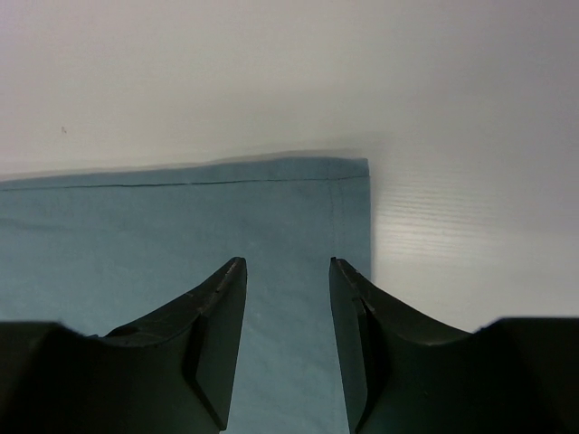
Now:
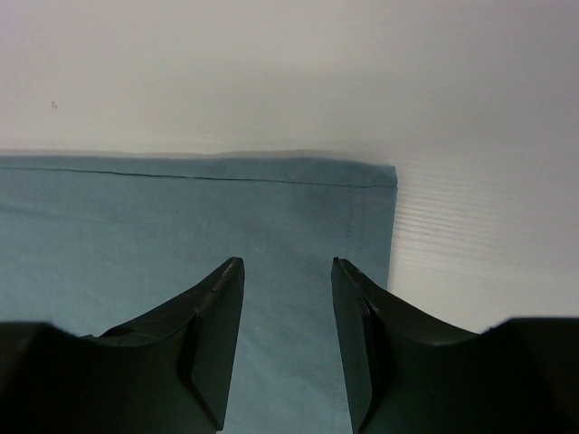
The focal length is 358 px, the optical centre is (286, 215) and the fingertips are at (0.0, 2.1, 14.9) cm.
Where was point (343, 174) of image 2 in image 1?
[322, 169]
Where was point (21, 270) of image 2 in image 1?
[43, 280]
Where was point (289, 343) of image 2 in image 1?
[288, 326]
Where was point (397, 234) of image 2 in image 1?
[375, 219]
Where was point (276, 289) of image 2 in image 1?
[272, 278]
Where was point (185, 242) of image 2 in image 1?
[188, 243]
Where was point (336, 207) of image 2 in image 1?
[318, 199]
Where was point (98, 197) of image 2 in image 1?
[108, 209]
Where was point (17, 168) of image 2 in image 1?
[35, 189]
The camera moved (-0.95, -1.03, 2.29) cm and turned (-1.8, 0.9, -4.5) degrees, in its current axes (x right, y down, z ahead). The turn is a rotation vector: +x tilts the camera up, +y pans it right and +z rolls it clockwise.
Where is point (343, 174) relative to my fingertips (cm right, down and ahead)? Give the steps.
Match in image 1: (322, 169)
Lens distortion: small
Corrected for the turn = (322, 169) rotated by (1.8, -0.9, 4.5) degrees = (320, 160)
Shift in x = 320 - 343 = -23 px
Pixels from centre = 320 - 286 = 34 px
Depth = (focal length · move right - pixels from centre · move ahead) / shift = (358 · (-0.95) - 34 · 2.29) / (-23) = (-340.1 - 77.86) / (-23) = -417.96 / (-23) = 18.2 cm
Right of the camera = (x - centre x) · depth / focal length = (343 - 286) · 18.2 / 358 = 2.9 cm
Down from the camera = (y - centre y) · depth / focal length = (174 - 215) · 18.2 / 358 = -2.1 cm
From the fingertips = (right, down, depth) - fingertips = (2.9, -2.1, 18.2) - (0.0, 2.1, 14.9) = (2.9, -4.2, 3.3) cm
Between the fingers? no
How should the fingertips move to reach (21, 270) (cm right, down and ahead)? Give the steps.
Match in image 1: (43, 280)
Lens distortion: small
Corrected for the turn = (43, 280) rotated by (1.8, -0.9, 4.5) degrees = (32, 250)
Shift in y = 250 - 270 = -20 px
Pixels from centre = 250 - 215 = 35 px
Depth = (focal length · move down - pixels from centre · move ahead) / shift = (358 · (-1.03) - 35 · 2.29) / (-20) = (-368.74 - 80.15) / (-20) = -448.89 / (-20) = 22.4 cm
Right of the camera ≈ -16.9 cm
Down from the camera ≈ 3.5 cm
From the fingertips = (right, down, depth) - fingertips = (-16.9, 3.5, 22.4) - (0.0, 2.1, 14.9) = (-16.9, 1.4, 7.5) cm
Between the fingers? no
